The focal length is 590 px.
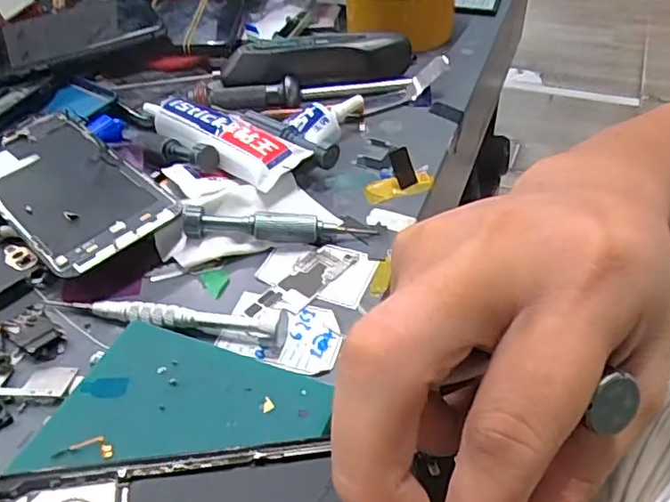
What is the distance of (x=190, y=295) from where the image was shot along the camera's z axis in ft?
1.031

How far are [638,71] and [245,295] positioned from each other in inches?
83.65

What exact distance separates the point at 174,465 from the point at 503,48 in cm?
63.9

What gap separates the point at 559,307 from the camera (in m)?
0.147

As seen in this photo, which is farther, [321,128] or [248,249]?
[321,128]

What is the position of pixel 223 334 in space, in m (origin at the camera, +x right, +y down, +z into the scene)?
(-0.055, 0.041, 0.290)

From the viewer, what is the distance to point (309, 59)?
17.49 inches

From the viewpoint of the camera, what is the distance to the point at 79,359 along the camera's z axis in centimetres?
28.6

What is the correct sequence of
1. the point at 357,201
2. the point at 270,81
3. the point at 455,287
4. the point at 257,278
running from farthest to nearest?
1. the point at 270,81
2. the point at 357,201
3. the point at 257,278
4. the point at 455,287

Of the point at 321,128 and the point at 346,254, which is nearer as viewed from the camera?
the point at 346,254

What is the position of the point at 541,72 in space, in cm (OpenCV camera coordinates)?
(69.0, -59.7, 195.6)

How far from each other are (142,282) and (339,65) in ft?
0.753

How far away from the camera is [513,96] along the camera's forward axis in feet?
6.095

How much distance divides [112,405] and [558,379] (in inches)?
7.23

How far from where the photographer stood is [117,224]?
1.055 ft

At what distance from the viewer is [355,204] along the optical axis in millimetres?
362

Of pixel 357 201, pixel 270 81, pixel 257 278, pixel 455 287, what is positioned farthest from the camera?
pixel 270 81

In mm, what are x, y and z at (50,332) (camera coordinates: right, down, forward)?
(-140, 40, 293)

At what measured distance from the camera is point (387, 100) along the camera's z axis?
1.468ft

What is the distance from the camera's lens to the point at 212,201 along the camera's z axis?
0.343 meters

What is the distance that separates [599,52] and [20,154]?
211.9 cm

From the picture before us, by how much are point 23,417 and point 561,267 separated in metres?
0.239

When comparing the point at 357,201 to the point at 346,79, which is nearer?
the point at 357,201
